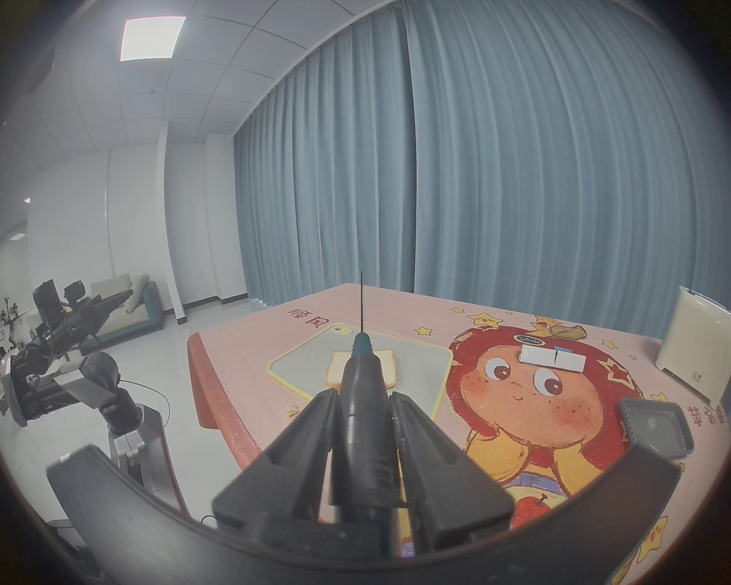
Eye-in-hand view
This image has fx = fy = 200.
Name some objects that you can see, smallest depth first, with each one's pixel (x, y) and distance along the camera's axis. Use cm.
- white rectangular box: [542, 356]; 24.4 cm
- bread slice: [335, 370]; 26.5 cm
- cutting board: [422, 369]; 27.8 cm

